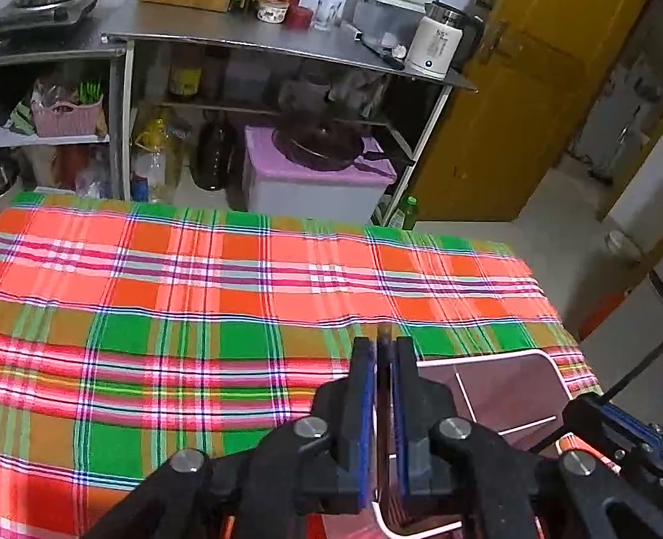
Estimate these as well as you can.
The spot at (414, 55) or the spot at (507, 133): which one is nearer the camera?
a) the spot at (507, 133) b) the spot at (414, 55)
b)
How much distance separates the camera from the spot at (136, 426)?
a) 0.27 m b) 0.17 m
a)
Compute the depth of the spot at (369, 179) in camera coordinates.
a) 1.37 m b) 2.93 m
a)
